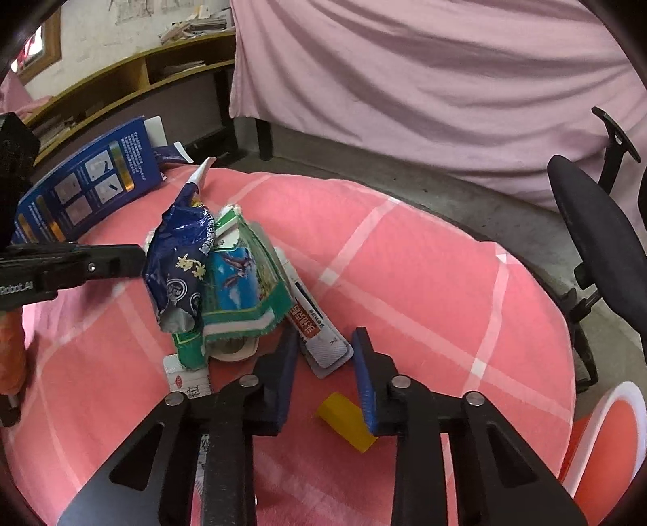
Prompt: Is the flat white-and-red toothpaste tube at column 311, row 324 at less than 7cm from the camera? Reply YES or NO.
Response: NO.

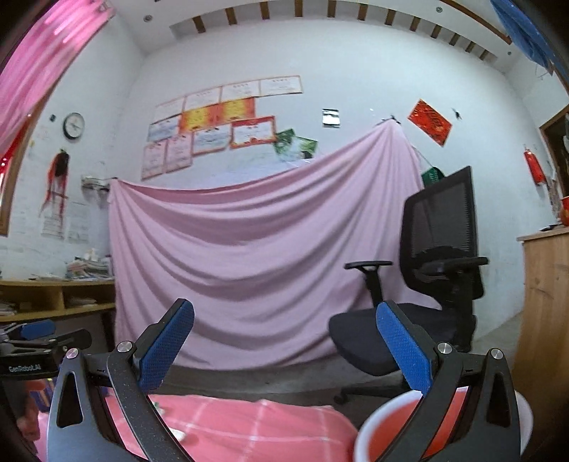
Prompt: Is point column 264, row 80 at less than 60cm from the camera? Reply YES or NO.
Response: NO.

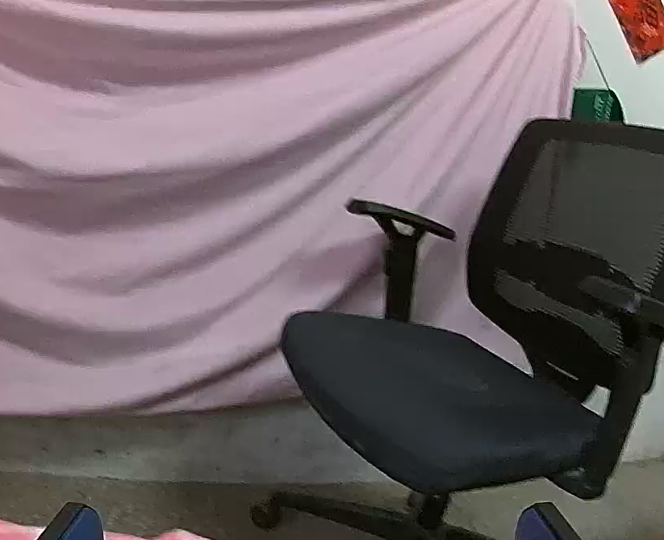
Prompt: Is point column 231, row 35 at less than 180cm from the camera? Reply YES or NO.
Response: YES.

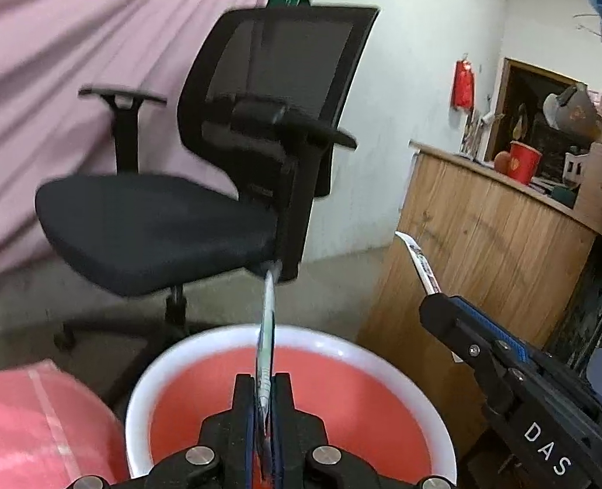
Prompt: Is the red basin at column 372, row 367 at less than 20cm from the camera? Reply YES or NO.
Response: NO.

